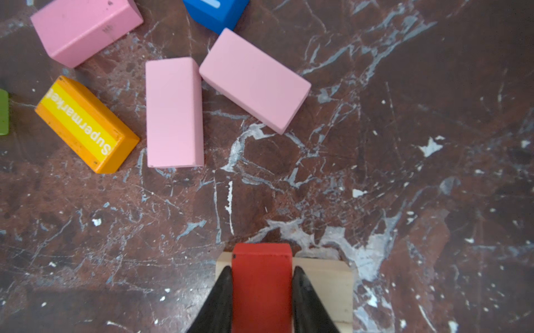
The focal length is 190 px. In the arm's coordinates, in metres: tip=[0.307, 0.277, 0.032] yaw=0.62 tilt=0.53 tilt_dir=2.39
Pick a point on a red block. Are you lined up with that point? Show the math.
Red block: pixel (262, 262)
Where the gripper would land: (258, 275)
Error right in the image ≈ 0.003 m
Error up in the image ≈ 0.008 m
Image right, in the arm's axes = (cos(yaw), sin(yaw)) = (cos(0.62), sin(0.62)) = (0.814, 0.581)
Image up, in the arm's axes = (-sin(yaw), cos(yaw)) = (-0.581, 0.814)
Move = error right * image right + error up * image up = 0.003 * (0.814, 0.581) + 0.008 * (-0.581, 0.814) = (-0.002, 0.008) m
Target = tip + move = (0.307, 0.277) + (-0.002, 0.008) = (0.305, 0.285) m
Distance to move = sqrt((-0.002)^2 + 0.008^2) = 0.008 m
Lined up (within 0.02 m)? 0.008 < 0.02, so yes
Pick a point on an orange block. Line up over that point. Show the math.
Orange block: pixel (84, 123)
Where the gripper would land: (258, 275)
Error right in the image ≈ -0.108 m
Error up in the image ≈ 0.078 m
Image right, in the arm's axes = (cos(yaw), sin(yaw)) = (cos(0.62), sin(0.62)) = (0.814, 0.581)
Image up, in the arm's axes = (-sin(yaw), cos(yaw)) = (-0.581, 0.814)
Move = error right * image right + error up * image up = -0.108 * (0.814, 0.581) + 0.078 * (-0.581, 0.814) = (-0.133, 0.001) m
Target = tip + move = (0.307, 0.277) + (-0.133, 0.001) = (0.174, 0.278) m
Distance to move = sqrt((-0.133)^2 + 0.001^2) = 0.133 m
Lined up before the move (within 0.02 m)? 0.133 >= 0.02, so no
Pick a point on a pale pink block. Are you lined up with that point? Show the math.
Pale pink block: pixel (175, 135)
Where the gripper would land: (258, 275)
Error right in the image ≈ -0.049 m
Error up in the image ≈ 0.069 m
Image right, in the arm's axes = (cos(yaw), sin(yaw)) = (cos(0.62), sin(0.62)) = (0.814, 0.581)
Image up, in the arm's axes = (-sin(yaw), cos(yaw)) = (-0.581, 0.814)
Move = error right * image right + error up * image up = -0.049 * (0.814, 0.581) + 0.069 * (-0.581, 0.814) = (-0.080, 0.028) m
Target = tip + move = (0.307, 0.277) + (-0.080, 0.028) = (0.227, 0.305) m
Distance to move = sqrt((-0.080)^2 + 0.028^2) = 0.085 m
Lined up (within 0.02 m)? 0.085 >= 0.02, so no
